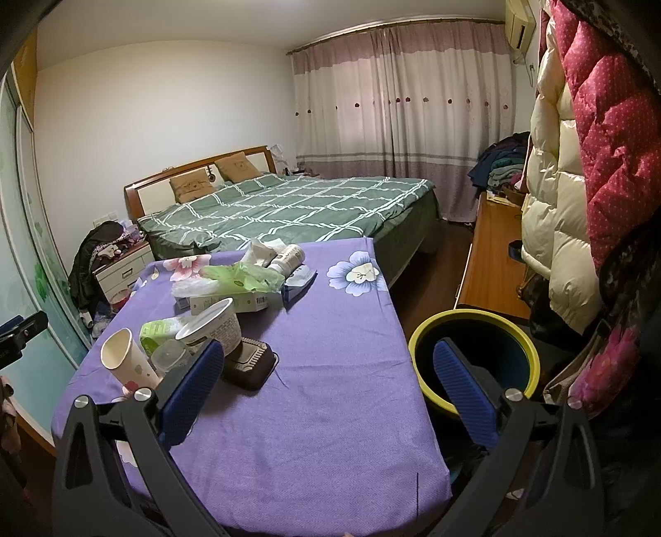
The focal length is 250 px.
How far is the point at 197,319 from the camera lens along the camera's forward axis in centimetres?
33.6

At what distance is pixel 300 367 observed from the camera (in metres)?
0.317

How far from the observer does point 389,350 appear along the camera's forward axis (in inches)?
12.59

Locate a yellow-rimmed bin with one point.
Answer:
(475, 359)

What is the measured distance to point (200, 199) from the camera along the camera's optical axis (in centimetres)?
214.0

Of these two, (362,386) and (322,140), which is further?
(322,140)

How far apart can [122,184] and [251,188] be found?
1403 millimetres

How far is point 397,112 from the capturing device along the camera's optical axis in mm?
2549

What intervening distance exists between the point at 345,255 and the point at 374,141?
289.3 cm

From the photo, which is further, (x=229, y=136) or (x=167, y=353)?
(x=229, y=136)

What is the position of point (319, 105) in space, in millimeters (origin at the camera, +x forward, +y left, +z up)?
(3031, 122, 2322)

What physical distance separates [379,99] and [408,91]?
39.7cm

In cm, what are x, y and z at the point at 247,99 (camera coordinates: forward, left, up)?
(264.7, 104.4, 222.2)

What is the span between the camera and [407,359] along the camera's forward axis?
0.300m

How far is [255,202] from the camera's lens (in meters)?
2.060

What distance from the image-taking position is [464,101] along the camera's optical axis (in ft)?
6.682

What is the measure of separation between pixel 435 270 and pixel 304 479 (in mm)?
1963

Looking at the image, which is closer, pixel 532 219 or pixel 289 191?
pixel 532 219
